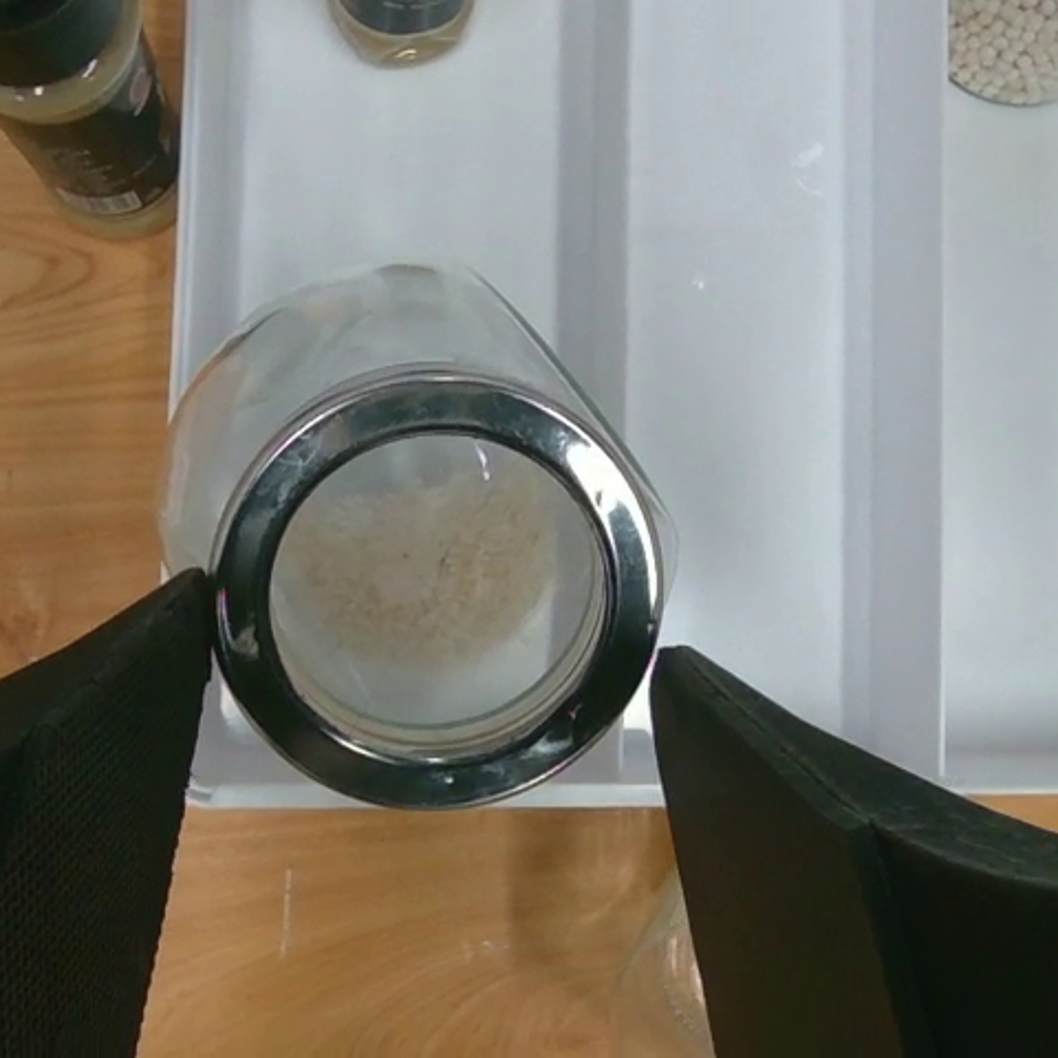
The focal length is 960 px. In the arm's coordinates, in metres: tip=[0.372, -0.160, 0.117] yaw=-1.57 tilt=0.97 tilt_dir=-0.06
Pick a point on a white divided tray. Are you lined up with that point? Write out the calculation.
White divided tray: at (889, 292)
Going straight down, the gripper lands at: (437, 656)
Error right in the image ~ 0.132 m
Error up in the image ~ 0.100 m
Image right, in the arm's axes = (cos(yaw), sin(yaw)) = (cos(-1.57), sin(-1.57)) = (0.001, -1.000)
Image up, in the arm's axes = (-sin(yaw), cos(yaw)) = (1.000, 0.001)
Move = error right * image right + error up * image up = 0.132 * (0.001, -1.000) + 0.100 * (1.000, 0.001) = (0.100, -0.132) m
New position = tip + move = (0.372, -0.160) + (0.100, -0.132) = (0.472, -0.292) m
Distance to move = sqrt(0.100**2 + (-0.132)**2) = 0.166 m
Lined up (within 0.02 m)? 0.166 >= 0.02, so no
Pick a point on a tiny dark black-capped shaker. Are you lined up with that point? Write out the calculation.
Tiny dark black-capped shaker: at (45, 56)
Going straight down, the gripper lands at: (437, 656)
Error right in the image ~ -0.069 m
Error up in the image ~ 0.101 m
Image right, in the arm's axes = (cos(yaw), sin(yaw)) = (cos(-1.57), sin(-1.57)) = (0.001, -1.000)
Image up, in the arm's axes = (-sin(yaw), cos(yaw)) = (1.000, 0.001)
Move = error right * image right + error up * image up = -0.069 * (0.001, -1.000) + 0.101 * (1.000, 0.001) = (0.101, 0.069) m
New position = tip + move = (0.372, -0.160) + (0.101, 0.069) = (0.473, -0.091) m
Distance to move = sqrt(0.101**2 + 0.069**2) = 0.122 m
Lined up (within 0.02 m)? 0.122 >= 0.02, so no
